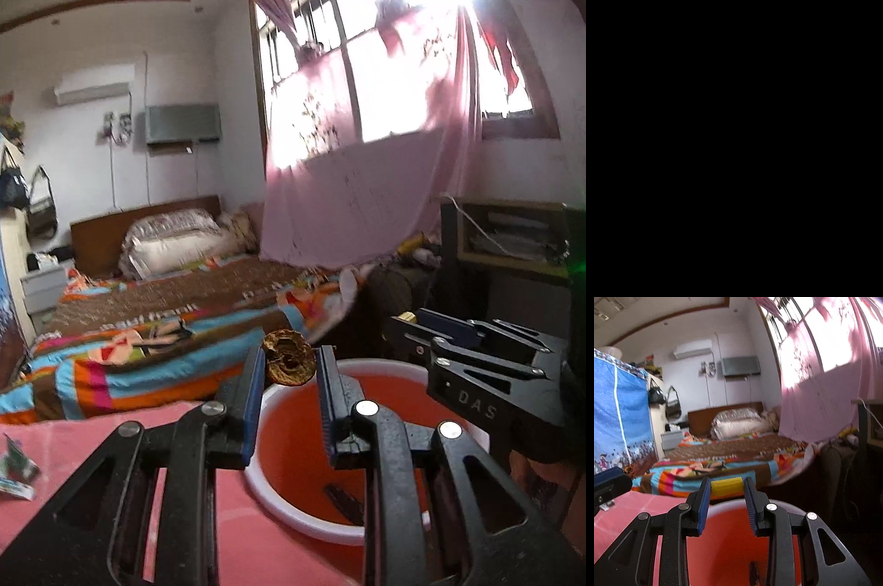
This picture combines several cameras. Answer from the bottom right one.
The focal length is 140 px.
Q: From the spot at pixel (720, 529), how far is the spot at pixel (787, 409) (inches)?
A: 60.3 in
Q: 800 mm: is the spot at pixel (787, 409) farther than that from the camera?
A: yes
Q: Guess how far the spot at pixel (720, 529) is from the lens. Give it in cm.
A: 28.0 cm
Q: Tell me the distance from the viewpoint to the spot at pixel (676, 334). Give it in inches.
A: 84.1 in
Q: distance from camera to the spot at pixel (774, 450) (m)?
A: 1.043 m
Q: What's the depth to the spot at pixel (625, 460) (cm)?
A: 97.3 cm
